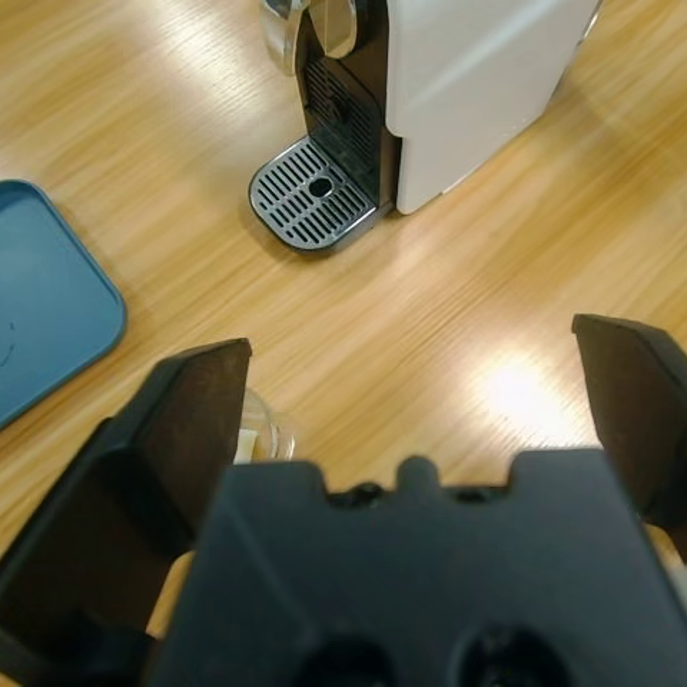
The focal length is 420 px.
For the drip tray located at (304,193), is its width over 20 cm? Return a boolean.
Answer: false
